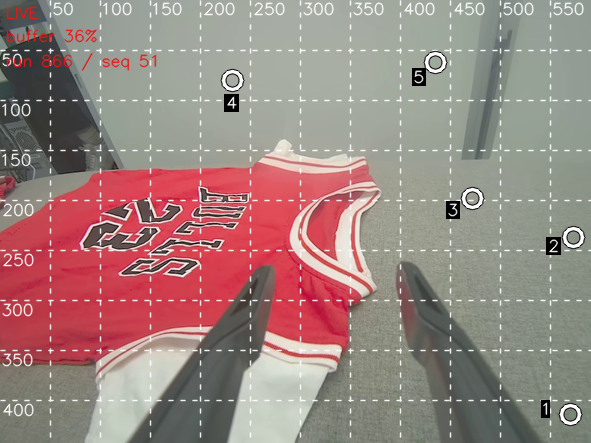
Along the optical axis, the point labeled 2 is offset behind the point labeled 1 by 10.2 cm.
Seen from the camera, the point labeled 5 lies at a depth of 58.3 cm.
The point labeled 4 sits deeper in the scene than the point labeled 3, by 39.4 cm.
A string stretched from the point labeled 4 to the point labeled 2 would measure 68.9 cm.
